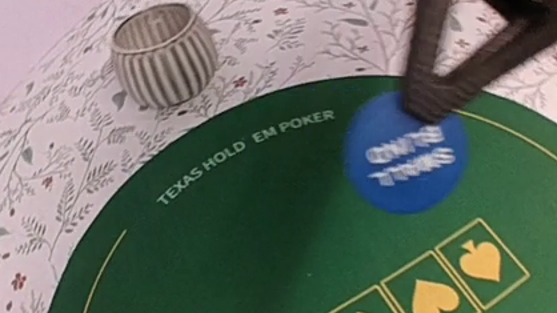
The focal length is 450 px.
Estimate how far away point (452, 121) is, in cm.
16.4
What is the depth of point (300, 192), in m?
0.343
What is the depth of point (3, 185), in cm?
41.9
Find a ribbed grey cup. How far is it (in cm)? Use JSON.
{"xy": [164, 49], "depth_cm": 36.8}
